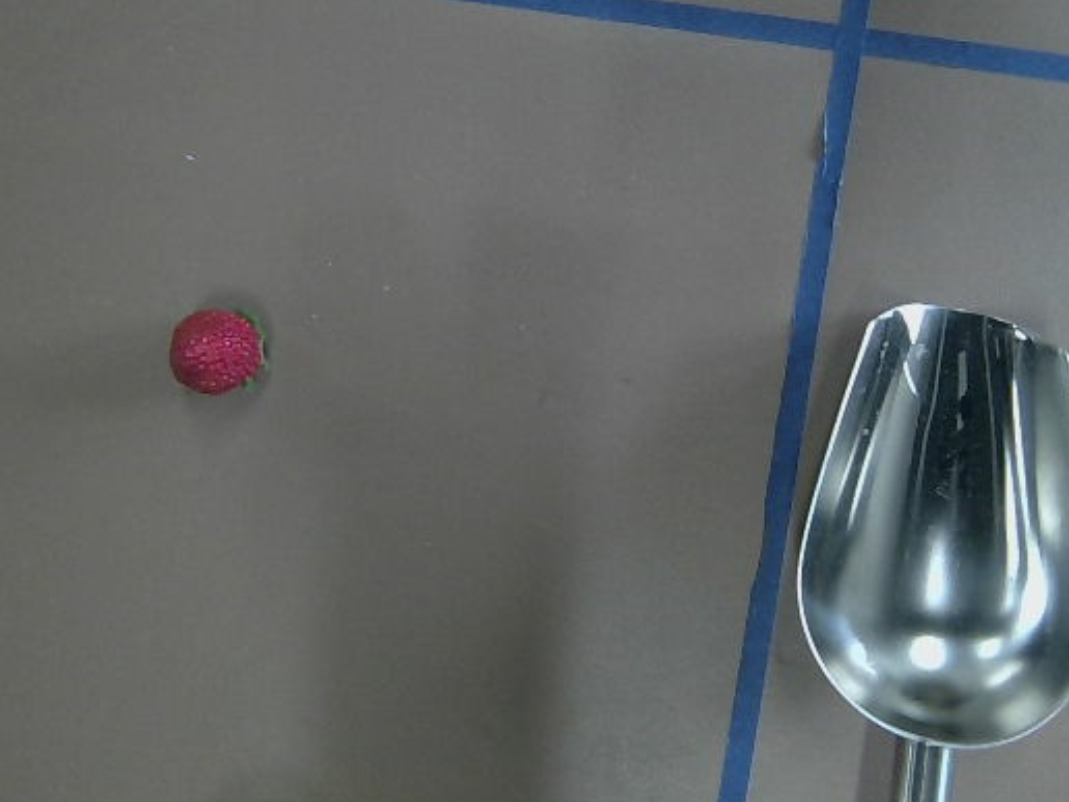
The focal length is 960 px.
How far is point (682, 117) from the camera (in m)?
0.357
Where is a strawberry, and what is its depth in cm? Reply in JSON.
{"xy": [216, 353], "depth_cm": 34.0}
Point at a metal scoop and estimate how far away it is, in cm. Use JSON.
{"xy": [949, 591], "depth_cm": 32.3}
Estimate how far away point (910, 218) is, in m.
0.352
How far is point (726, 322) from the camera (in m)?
0.355
